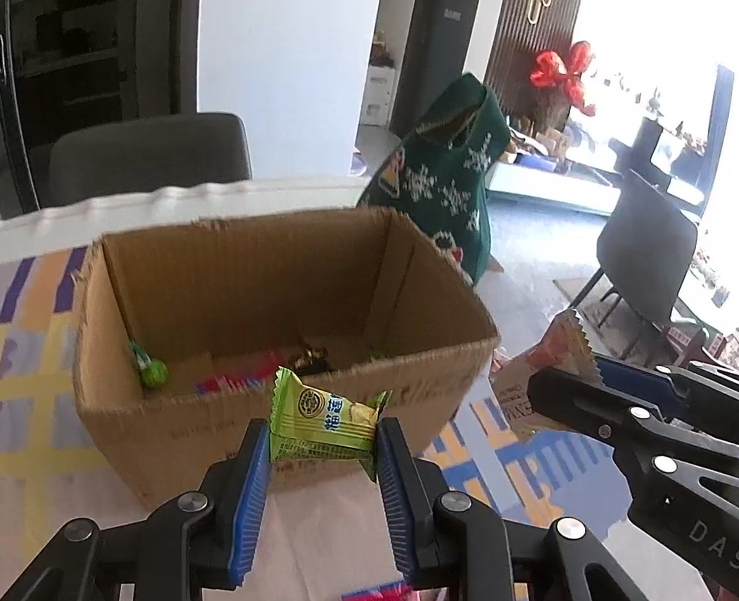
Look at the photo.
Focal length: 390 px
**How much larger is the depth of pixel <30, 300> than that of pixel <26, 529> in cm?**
16.7cm

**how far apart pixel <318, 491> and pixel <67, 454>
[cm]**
21.6cm

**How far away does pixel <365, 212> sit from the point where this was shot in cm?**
29.8cm

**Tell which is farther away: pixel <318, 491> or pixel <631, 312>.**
pixel <631, 312>

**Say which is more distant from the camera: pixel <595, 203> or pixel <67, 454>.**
pixel <595, 203>

